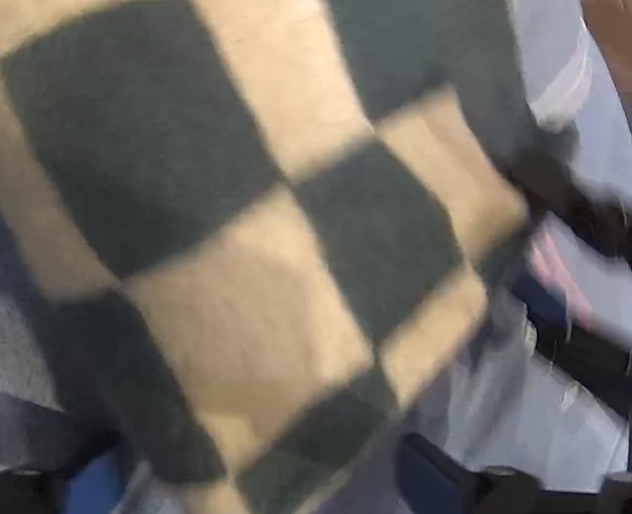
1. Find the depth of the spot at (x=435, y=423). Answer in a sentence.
The distance from the camera to the spot at (x=435, y=423) is 22.0 centimetres.
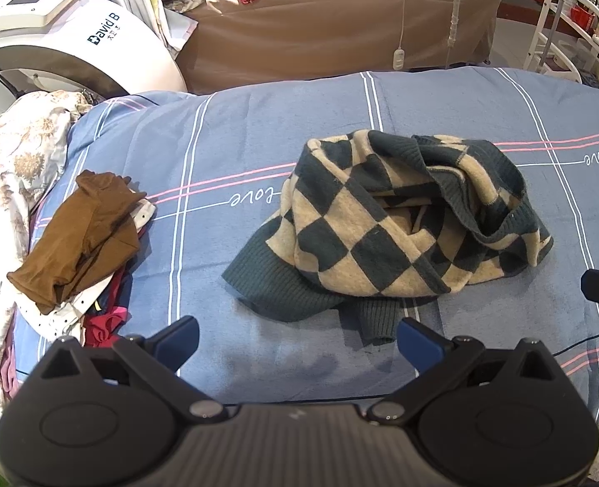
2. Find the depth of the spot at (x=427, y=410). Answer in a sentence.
The distance from the camera to the spot at (x=427, y=410) is 5.8 centimetres.
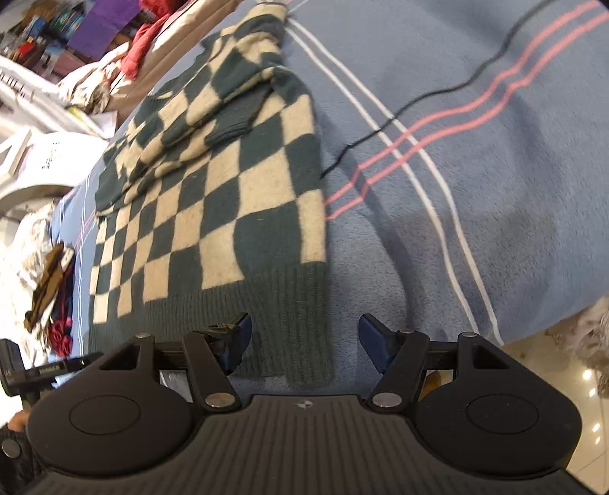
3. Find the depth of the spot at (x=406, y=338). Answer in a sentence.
The distance from the camera to the spot at (x=406, y=338) is 9.3 centimetres.
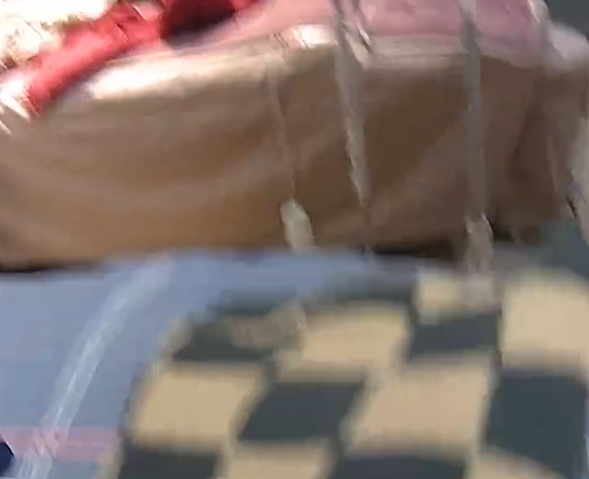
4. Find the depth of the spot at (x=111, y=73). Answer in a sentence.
The distance from the camera to the spot at (x=111, y=73) is 110.3 centimetres.
